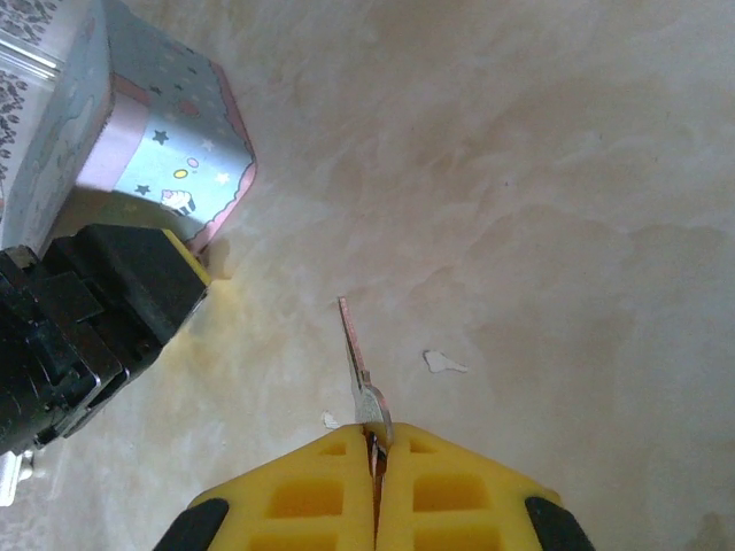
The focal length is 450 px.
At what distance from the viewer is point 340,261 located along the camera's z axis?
0.602ft

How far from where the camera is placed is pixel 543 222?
0.129 metres

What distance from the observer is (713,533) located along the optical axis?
0.300 ft

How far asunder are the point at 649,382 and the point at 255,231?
183 mm

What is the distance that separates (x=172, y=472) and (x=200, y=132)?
0.176 metres

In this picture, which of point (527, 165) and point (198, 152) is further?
point (198, 152)

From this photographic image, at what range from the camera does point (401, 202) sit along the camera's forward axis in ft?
0.549

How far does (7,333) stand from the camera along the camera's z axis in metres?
0.147

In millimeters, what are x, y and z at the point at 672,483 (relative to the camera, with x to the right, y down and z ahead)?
(66, 44, 97)

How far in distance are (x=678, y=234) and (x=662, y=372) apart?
33 millimetres

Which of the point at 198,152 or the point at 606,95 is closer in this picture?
the point at 606,95

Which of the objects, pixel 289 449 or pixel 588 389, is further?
pixel 289 449

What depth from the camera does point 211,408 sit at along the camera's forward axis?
22.6 cm

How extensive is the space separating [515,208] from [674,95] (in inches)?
1.86

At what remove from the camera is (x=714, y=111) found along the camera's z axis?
4.16 inches

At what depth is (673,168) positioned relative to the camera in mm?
109

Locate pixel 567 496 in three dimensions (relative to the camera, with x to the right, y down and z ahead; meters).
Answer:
(0.049, 0.053, 0.111)
